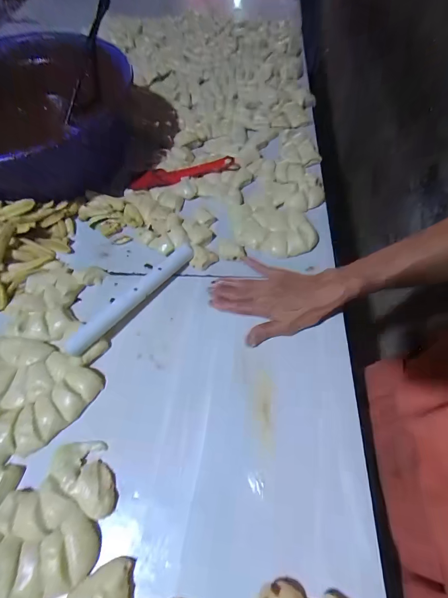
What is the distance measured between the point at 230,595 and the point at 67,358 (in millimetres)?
325

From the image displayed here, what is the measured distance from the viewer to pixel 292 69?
2.662 ft

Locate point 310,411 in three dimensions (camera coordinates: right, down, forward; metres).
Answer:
(0.124, 0.162, 0.428)

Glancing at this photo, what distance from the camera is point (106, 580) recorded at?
11.14 inches

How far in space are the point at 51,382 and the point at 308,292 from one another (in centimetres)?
35.4

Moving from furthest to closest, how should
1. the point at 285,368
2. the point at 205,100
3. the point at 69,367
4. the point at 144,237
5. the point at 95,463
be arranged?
the point at 205,100 > the point at 144,237 > the point at 285,368 > the point at 69,367 > the point at 95,463

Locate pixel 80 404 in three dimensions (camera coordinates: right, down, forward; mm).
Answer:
(-184, 135, 379)

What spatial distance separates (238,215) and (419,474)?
430 mm

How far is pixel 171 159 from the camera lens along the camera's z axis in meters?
0.60

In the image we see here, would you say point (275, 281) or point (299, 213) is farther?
point (299, 213)

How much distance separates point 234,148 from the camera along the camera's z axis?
24.03 inches

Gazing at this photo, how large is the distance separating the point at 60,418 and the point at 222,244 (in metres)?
0.34

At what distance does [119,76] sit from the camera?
2.006 ft

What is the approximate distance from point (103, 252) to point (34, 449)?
0.998ft

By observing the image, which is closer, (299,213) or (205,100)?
(299,213)

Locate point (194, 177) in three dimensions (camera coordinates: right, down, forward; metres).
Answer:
(-0.056, -0.230, 0.565)

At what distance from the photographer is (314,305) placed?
38.6 centimetres

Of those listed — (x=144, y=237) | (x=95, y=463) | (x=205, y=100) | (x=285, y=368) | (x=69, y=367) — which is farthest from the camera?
(x=205, y=100)

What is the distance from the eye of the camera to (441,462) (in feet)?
0.90

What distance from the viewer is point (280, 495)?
378 millimetres

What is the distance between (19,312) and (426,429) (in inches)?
21.05

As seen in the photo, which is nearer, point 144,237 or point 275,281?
point 275,281

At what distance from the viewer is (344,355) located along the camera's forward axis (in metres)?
0.43
